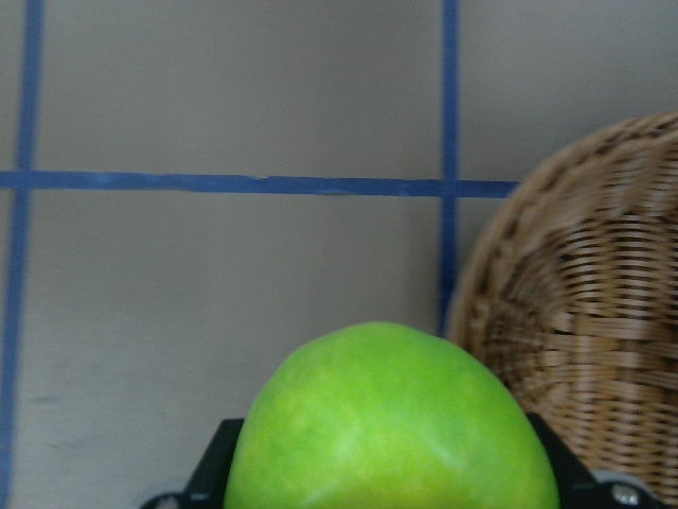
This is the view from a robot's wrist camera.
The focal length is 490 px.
Operator: Is the spot at pixel (352, 420) nearer to the point the photo was taken from than the spot at pixel (89, 418)?
a: Yes
b: No
Robot: a
Operator: Is the distance from the camera to the spot at pixel (46, 366) smaller than the distance from the camera to the spot at pixel (323, 459)?
a: No
b: Yes
Robot: a
Operator: Is the spot at pixel (135, 451) less than 0.1 metres out from the lens?
a: Yes
b: No
Robot: b
Operator: Quick one: depth of the spot at pixel (621, 467)?
a: 0.272 metres
b: 0.127 metres
c: 0.582 metres
Robot: a
